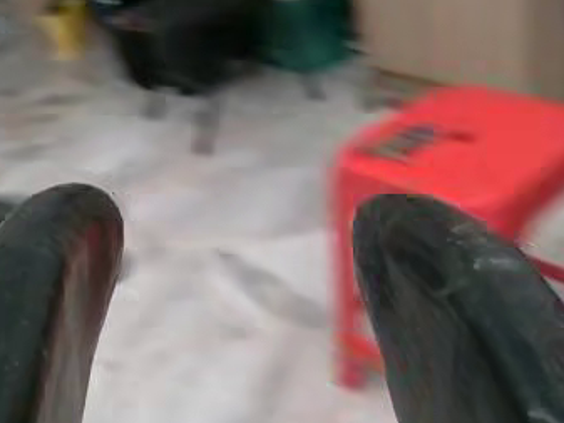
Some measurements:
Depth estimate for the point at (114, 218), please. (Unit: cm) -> The point at (114, 218) sits about 10.6 centimetres away.
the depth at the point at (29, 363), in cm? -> About 5.8 centimetres from the camera.
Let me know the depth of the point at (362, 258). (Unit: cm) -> Approximately 10.1 centimetres.
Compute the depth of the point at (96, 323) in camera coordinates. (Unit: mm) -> 92 millimetres or so.
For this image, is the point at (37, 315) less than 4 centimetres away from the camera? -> no
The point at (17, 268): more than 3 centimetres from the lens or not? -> yes
